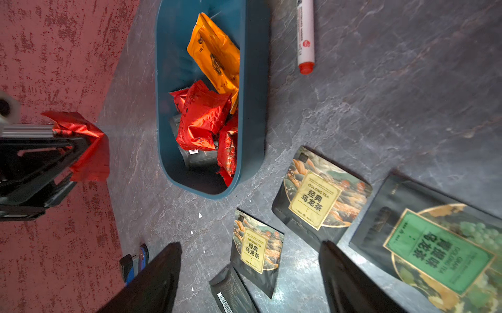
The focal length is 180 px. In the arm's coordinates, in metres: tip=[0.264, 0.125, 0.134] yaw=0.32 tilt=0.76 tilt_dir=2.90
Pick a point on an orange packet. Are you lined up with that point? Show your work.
Orange packet: at (215, 53)
Where the gripper would land if lowered straight down: (319, 195)
Offset right in the picture: about -0.136 m
Offset up in the picture: about 0.162 m
Picture right, in the arm's axes = (cos(yaw), sin(yaw)) = (cos(0.32), sin(0.32)) = (0.949, 0.315)
Picture up, in the arm's axes = (-sin(yaw), cos(yaw)) = (-0.315, 0.949)
Move = offset right * picture right + offset up * picture up = -0.136 * (0.949, 0.315) + 0.162 * (-0.315, 0.949) = (-0.180, 0.111) m
New position = tip + move = (0.264, 0.125) + (-0.180, 0.111) = (0.084, 0.236) m
Distance to move = sqrt((-0.180)^2 + 0.111^2) = 0.211 m
Lined up (within 0.02 m)? 0.211 >= 0.02, so no
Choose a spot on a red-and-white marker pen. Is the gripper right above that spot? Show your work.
Red-and-white marker pen: at (307, 14)
Where the gripper would land if lowered straight down: (319, 195)
Offset right in the picture: about -0.015 m
Offset up in the picture: about 0.169 m
Picture right, in the arm's axes = (cos(yaw), sin(yaw)) = (cos(0.32), sin(0.32)) = (0.949, 0.315)
Picture up, in the arm's axes = (-sin(yaw), cos(yaw)) = (-0.315, 0.949)
Move = offset right * picture right + offset up * picture up = -0.015 * (0.949, 0.315) + 0.169 * (-0.315, 0.949) = (-0.067, 0.156) m
New position = tip + move = (0.264, 0.125) + (-0.067, 0.156) = (0.197, 0.281) m
Distance to move = sqrt((-0.067)^2 + 0.156^2) = 0.170 m
Lined up (within 0.02 m)? 0.170 >= 0.02, so no
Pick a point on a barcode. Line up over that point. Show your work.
Barcode: at (220, 296)
Where the gripper would land if lowered straight down: (319, 195)
Offset right in the picture: about -0.157 m
Offset up in the picture: about -0.199 m
Picture right, in the arm's axes = (cos(yaw), sin(yaw)) = (cos(0.32), sin(0.32)) = (0.949, 0.315)
Picture up, in the arm's axes = (-sin(yaw), cos(yaw)) = (-0.315, 0.949)
Move = offset right * picture right + offset up * picture up = -0.157 * (0.949, 0.315) + (-0.199) * (-0.315, 0.949) = (-0.086, -0.238) m
New position = tip + move = (0.264, 0.125) + (-0.086, -0.238) = (0.178, -0.113) m
Distance to move = sqrt((-0.086)^2 + (-0.238)^2) = 0.253 m
Lined up to begin with (within 0.02 m)? 0.253 >= 0.02, so no
